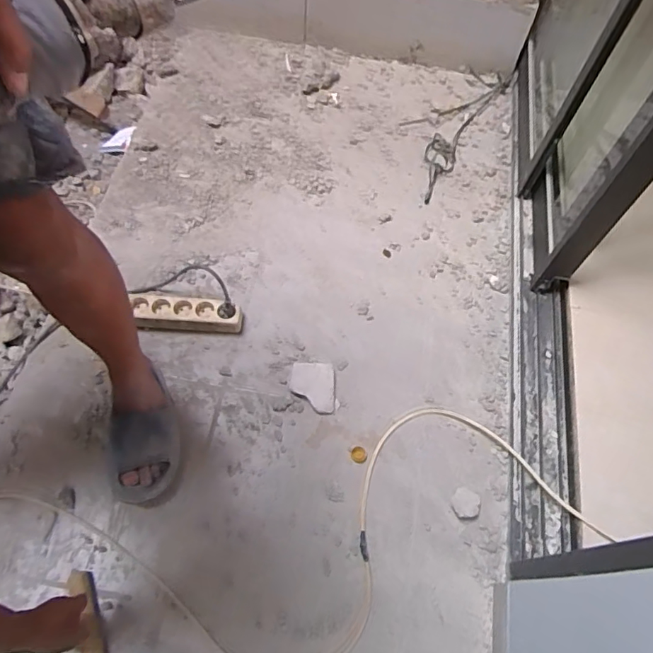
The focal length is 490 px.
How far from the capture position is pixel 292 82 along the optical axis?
143.7 cm

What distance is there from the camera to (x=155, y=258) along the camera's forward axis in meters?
1.12

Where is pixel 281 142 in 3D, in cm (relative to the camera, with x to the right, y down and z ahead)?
(-11.8, -46.6, 133.1)

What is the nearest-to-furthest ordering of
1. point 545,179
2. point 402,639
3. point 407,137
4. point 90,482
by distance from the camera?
point 402,639 < point 90,482 < point 545,179 < point 407,137

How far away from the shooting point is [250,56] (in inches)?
58.82

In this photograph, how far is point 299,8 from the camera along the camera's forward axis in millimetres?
1444

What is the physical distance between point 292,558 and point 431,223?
2.697ft

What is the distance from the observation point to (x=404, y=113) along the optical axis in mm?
1403

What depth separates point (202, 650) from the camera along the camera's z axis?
723mm

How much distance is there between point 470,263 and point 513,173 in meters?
0.32

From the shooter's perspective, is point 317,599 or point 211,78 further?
point 211,78

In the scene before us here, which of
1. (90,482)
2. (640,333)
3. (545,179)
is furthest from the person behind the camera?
(545,179)

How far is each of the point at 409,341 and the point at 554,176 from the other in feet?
1.74

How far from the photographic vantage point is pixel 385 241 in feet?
3.85

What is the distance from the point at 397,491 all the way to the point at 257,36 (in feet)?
4.43

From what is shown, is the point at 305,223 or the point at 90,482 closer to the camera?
the point at 90,482

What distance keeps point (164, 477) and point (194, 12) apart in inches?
53.48

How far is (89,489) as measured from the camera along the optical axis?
838mm

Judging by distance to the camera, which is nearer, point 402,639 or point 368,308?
point 402,639

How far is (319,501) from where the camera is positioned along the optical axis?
0.85m

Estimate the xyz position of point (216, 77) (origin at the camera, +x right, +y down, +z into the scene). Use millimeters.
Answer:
(-309, -682, 1451)

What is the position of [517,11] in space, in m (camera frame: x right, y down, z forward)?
(0.487, -0.792, 1.375)

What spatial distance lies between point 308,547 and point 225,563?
5.73 inches
